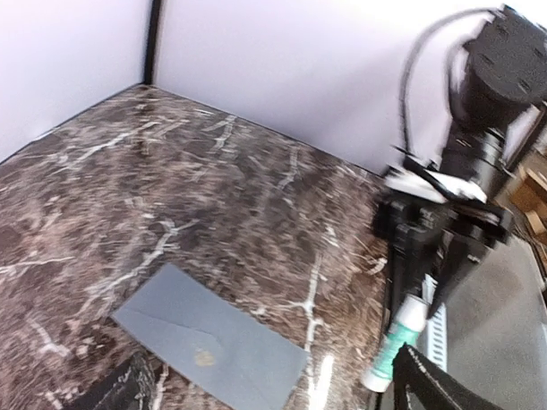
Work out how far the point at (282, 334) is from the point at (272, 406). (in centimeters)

Roughly 9.5 centimeters in a straight line.

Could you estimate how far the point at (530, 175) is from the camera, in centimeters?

256.0 centimeters or so.

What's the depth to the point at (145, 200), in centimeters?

It's roughly 45.8 centimeters from the lens.

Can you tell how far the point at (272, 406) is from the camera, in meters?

Roughly 0.284 meters.

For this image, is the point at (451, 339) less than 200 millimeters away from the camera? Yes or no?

No.

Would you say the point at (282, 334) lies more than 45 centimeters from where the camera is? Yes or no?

No.

